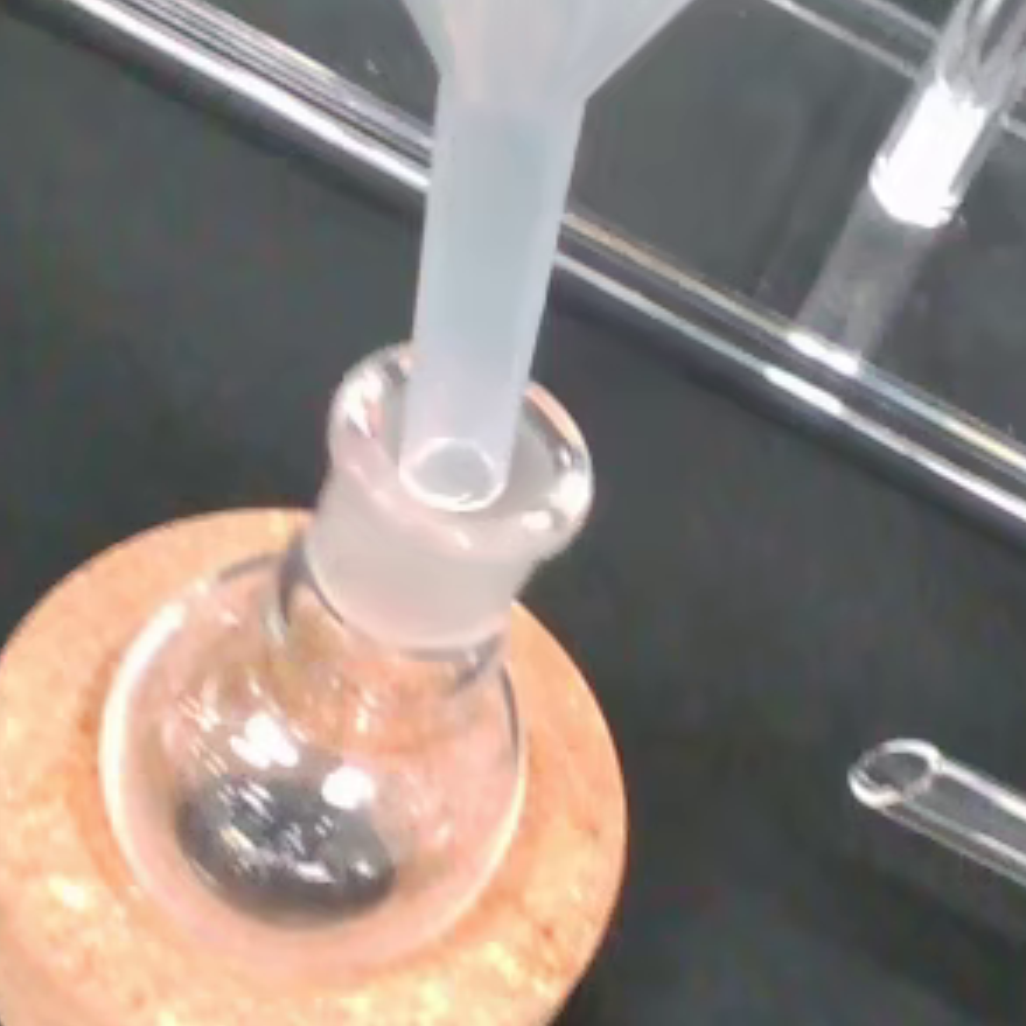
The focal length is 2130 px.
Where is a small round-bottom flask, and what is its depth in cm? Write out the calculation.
Location: (313, 772)
Endpoints: (157, 616), (513, 705)
Size in pixels = sqrt((513 - 157)**2 + (705 - 616)**2) = 367 px
Physical size ~ 4.2 cm
Distance = focal length * physical size / size in pixels = 2130 * 4.2 / 367 = 24.4 cm
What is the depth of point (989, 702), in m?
0.33
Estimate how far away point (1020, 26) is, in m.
0.34
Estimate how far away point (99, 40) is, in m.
0.35
